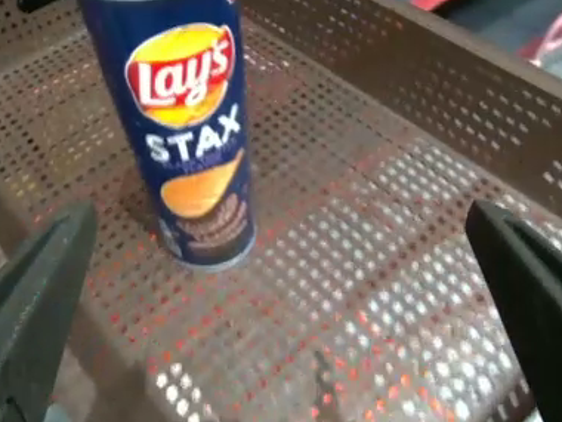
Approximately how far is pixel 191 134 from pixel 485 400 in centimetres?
23.2

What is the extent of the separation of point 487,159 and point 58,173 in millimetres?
348

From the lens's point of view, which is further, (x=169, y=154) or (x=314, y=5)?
(x=314, y=5)

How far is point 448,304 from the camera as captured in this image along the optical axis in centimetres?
33.2

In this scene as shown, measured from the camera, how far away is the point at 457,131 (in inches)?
16.02

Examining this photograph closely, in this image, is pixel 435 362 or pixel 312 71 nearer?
pixel 435 362

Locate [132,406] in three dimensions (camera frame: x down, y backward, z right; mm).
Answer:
(120, -286, -91)

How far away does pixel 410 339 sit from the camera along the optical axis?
31.6 centimetres

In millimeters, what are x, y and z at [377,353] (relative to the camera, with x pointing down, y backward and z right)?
(91, -311, 62)

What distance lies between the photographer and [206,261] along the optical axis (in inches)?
13.26

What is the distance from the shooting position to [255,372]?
11.90 inches

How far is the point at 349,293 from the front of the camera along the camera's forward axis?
13.27 inches

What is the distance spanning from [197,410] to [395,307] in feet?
0.48

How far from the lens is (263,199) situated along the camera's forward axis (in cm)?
38.5

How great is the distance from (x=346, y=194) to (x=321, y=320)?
4.35 inches

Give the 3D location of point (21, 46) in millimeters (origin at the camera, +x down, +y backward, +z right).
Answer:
(-161, -458, -253)

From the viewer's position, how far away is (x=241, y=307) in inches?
12.98

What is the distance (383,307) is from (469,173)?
144mm

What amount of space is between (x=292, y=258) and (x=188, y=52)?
186 millimetres

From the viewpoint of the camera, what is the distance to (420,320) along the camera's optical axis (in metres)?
0.33
